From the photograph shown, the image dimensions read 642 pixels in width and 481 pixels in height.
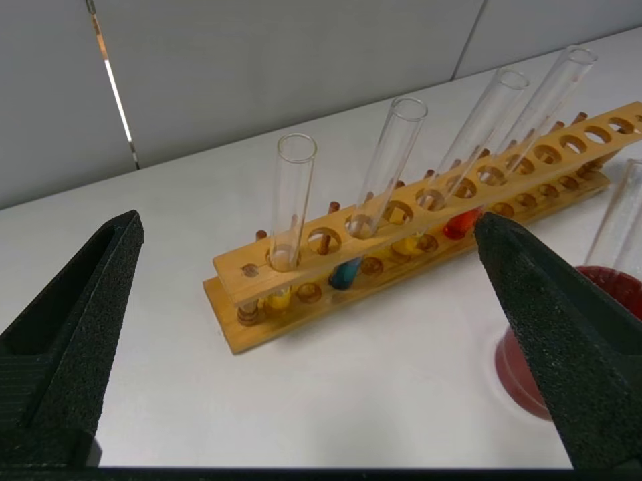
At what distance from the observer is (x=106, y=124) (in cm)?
37.6

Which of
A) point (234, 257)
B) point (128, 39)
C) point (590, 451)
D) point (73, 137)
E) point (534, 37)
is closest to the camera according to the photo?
point (590, 451)

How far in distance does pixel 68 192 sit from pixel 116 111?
9.6 centimetres

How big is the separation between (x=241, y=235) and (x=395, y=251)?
5.38 inches

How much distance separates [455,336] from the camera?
0.358 metres

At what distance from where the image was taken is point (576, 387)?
87 mm

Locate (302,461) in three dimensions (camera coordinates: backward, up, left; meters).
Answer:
(-0.290, -0.149, 0.013)

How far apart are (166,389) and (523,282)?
270 millimetres

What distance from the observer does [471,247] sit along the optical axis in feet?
1.321

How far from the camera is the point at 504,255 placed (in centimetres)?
11.8

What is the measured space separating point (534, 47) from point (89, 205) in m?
0.601

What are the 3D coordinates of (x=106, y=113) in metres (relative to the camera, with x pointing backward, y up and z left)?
(-0.367, 0.115, 0.192)

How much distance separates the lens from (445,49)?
1.727 feet

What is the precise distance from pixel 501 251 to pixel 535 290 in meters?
0.019

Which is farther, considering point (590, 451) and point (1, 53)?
point (1, 53)

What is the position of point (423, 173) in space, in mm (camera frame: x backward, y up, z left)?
(-463, 70, -105)

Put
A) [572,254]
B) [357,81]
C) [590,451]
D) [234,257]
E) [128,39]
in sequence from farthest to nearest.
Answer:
[357,81], [572,254], [128,39], [234,257], [590,451]

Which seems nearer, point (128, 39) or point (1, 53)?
point (1, 53)

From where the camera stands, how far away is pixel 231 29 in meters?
0.370

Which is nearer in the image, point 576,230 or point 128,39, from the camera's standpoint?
point 128,39

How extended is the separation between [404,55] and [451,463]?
16.19 inches

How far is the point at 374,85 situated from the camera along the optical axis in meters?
0.513

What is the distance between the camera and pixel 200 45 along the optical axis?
14.44 inches
